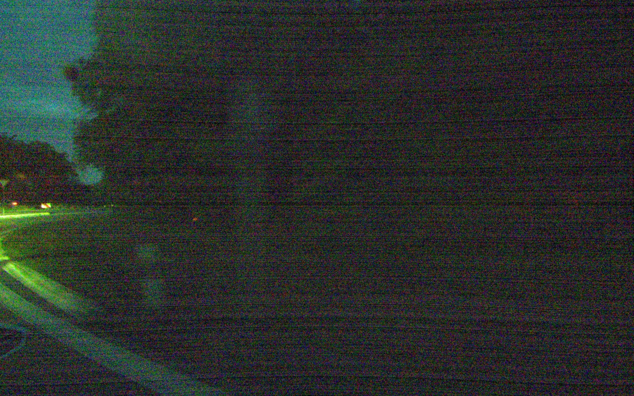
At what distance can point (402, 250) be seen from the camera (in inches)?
241

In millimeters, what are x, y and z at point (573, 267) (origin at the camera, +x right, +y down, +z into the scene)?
(3759, 901, 4756)

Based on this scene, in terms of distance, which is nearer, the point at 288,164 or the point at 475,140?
the point at 475,140

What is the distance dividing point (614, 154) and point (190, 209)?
35.0 feet

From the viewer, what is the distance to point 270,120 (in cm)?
446

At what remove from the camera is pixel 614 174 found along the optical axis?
5035 mm

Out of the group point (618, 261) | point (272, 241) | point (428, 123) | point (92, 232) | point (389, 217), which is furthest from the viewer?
point (92, 232)

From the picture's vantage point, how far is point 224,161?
30.4 ft

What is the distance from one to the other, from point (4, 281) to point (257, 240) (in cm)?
514

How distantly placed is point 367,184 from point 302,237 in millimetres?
1988

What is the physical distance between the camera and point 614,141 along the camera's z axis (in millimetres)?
4168

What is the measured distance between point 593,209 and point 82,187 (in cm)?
8578

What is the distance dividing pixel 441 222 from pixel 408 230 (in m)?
0.67

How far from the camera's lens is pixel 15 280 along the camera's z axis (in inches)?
260

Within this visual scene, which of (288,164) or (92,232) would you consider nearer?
(288,164)

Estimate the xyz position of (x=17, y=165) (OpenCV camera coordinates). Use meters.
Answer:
(-54.78, -6.83, 59.13)

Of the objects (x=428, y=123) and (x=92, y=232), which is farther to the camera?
(x=92, y=232)

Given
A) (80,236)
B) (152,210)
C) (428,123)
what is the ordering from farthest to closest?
1. (80,236)
2. (152,210)
3. (428,123)

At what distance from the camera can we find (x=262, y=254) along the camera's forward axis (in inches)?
298

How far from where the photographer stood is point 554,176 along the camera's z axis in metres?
5.29

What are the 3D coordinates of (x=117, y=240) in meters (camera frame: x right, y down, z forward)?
(-7.28, 1.27, 11.82)

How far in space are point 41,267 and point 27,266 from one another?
0.52 metres

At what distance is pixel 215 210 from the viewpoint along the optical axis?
32.2 ft
